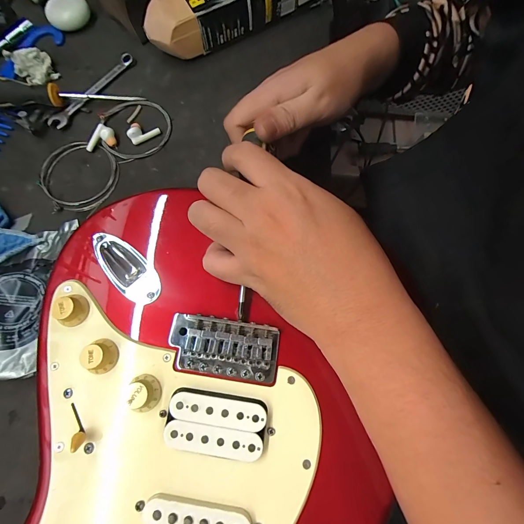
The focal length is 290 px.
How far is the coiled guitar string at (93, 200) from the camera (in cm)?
32.4
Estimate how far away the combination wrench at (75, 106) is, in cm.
35.7
